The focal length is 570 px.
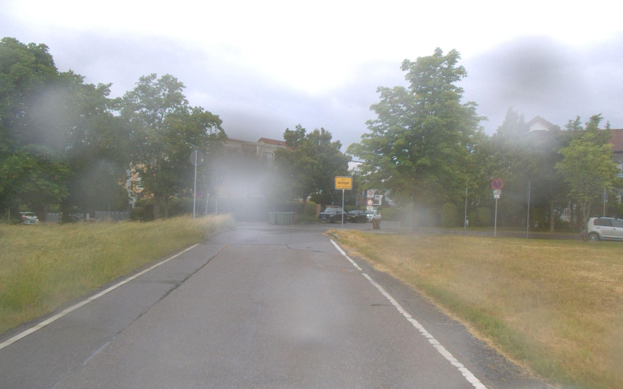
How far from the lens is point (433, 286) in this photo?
973cm

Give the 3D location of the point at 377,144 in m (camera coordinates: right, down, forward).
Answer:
(3.62, -2.62, 31.12)

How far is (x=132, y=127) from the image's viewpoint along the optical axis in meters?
35.3

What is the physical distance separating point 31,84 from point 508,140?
34.6 meters

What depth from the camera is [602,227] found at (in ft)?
107

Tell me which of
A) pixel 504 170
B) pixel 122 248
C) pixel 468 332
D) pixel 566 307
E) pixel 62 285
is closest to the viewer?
pixel 468 332

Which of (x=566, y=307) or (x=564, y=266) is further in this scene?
(x=564, y=266)

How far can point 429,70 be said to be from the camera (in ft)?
103

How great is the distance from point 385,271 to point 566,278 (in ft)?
11.8

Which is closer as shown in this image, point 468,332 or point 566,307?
point 468,332

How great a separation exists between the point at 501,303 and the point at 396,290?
2005mm

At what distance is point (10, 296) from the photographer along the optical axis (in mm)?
7871

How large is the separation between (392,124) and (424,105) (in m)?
3.62

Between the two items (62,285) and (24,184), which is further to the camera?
(24,184)

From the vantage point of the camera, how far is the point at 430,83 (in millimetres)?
29929

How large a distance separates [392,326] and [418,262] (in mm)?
7093

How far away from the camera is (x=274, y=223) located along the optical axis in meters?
50.4

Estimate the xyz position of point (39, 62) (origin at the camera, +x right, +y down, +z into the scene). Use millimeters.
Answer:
(-16194, -7466, 33809)

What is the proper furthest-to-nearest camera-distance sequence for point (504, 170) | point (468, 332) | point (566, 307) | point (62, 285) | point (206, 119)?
point (504, 170), point (206, 119), point (62, 285), point (566, 307), point (468, 332)

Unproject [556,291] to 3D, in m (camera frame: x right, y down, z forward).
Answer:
(4.18, 1.58, 9.71)

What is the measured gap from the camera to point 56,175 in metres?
33.2

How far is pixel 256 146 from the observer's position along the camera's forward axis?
6877 cm

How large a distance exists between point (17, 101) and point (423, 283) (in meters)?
28.6
